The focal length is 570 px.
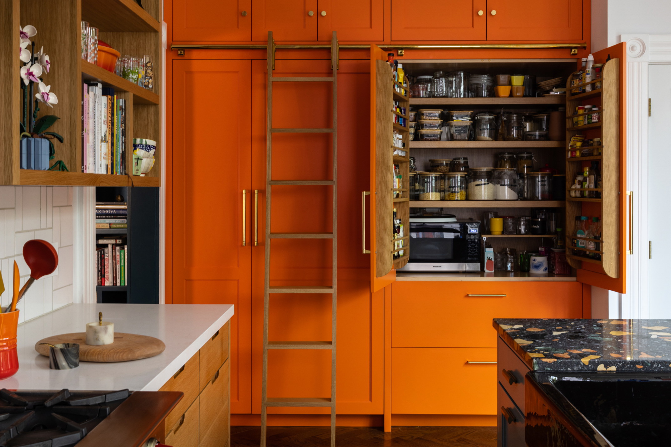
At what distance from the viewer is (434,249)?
327 centimetres

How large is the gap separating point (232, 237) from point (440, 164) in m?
1.30

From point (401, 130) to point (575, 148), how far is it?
0.94 m

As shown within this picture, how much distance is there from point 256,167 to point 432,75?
3.99ft

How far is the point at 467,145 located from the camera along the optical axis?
127 inches

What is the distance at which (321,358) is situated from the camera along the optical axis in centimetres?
318

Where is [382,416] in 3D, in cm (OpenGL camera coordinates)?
(27, -111, -324)

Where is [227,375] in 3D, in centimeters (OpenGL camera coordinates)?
(-43, -61, -224)

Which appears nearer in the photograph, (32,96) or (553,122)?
(32,96)

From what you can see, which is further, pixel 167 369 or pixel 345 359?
pixel 345 359

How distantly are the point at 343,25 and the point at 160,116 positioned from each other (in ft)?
4.26

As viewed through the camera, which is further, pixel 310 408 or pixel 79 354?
pixel 310 408

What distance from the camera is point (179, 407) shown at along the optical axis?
1.57 m

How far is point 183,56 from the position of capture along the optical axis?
3.17 m

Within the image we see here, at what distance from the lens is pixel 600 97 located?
2942 mm

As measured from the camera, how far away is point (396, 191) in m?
3.00

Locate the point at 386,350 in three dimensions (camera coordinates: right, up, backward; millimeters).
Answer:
(286, -710, -3166)

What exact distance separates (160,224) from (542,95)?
91.9 inches

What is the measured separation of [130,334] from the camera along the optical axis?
1692 mm

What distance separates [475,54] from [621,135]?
894 millimetres

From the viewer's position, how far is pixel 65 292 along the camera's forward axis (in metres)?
2.21
